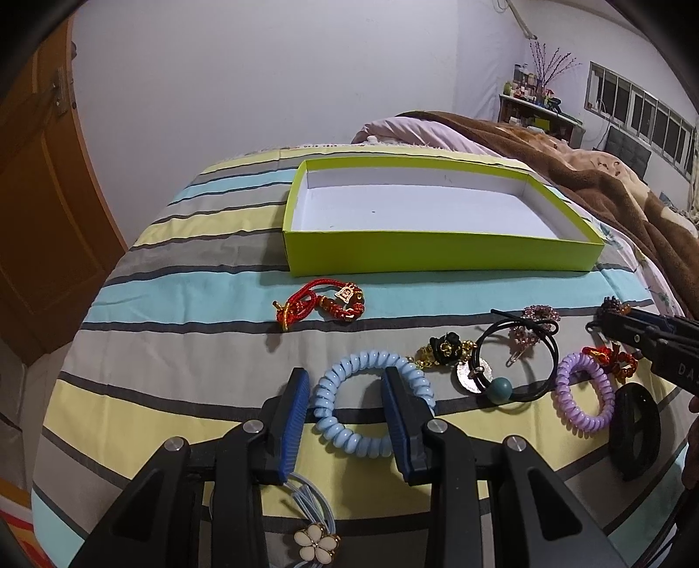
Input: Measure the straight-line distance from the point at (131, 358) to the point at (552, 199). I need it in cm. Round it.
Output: 42
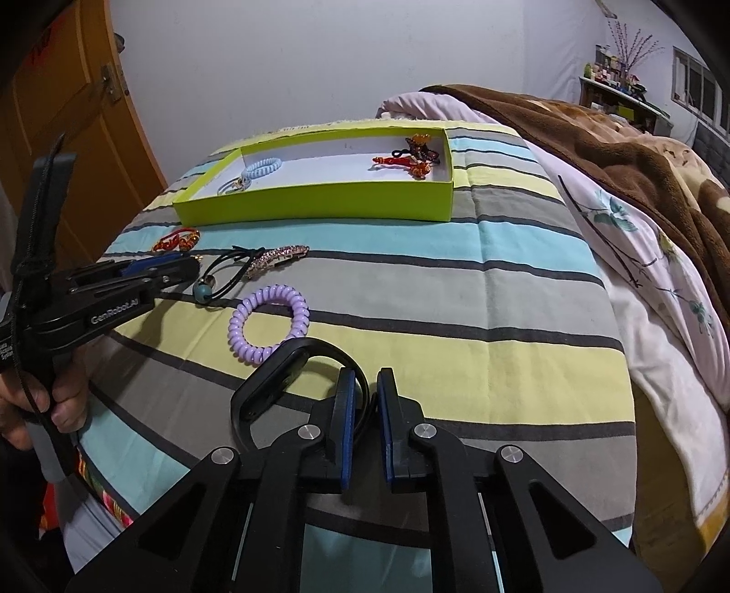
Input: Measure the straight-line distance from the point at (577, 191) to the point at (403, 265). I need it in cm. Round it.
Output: 35
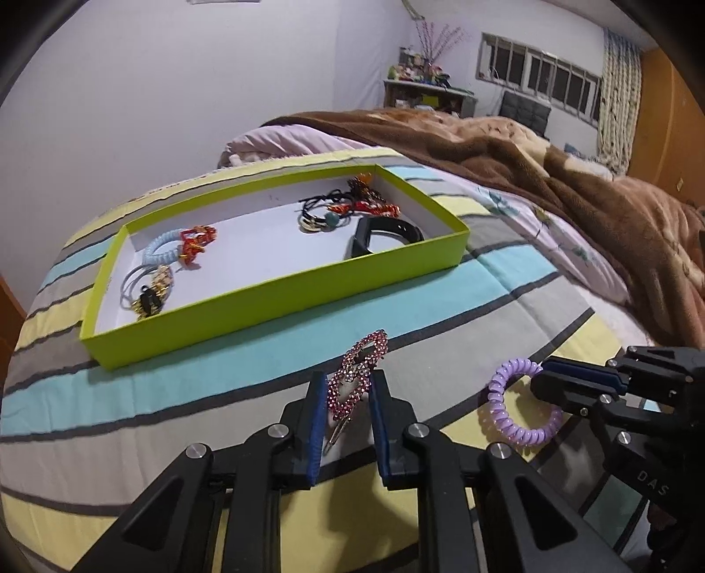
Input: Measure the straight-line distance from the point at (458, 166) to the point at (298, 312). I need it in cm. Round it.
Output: 57
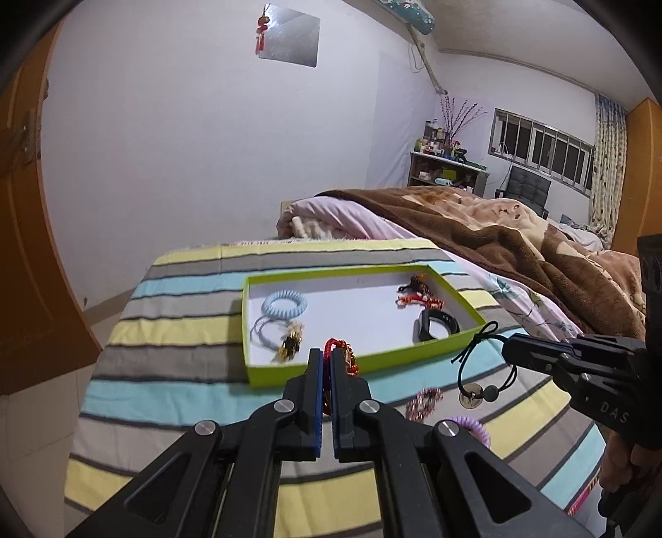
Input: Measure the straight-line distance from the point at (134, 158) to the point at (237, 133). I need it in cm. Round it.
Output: 53
